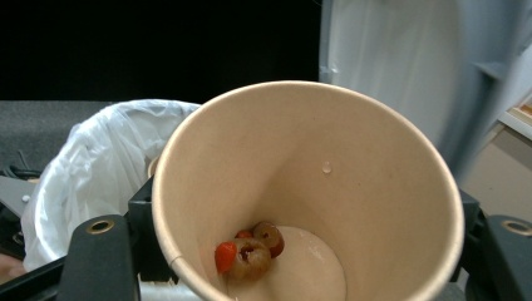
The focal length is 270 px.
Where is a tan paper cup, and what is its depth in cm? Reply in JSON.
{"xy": [297, 156], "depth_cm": 12.5}
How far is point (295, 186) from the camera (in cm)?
14.1
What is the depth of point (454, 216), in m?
0.066
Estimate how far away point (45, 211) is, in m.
0.160
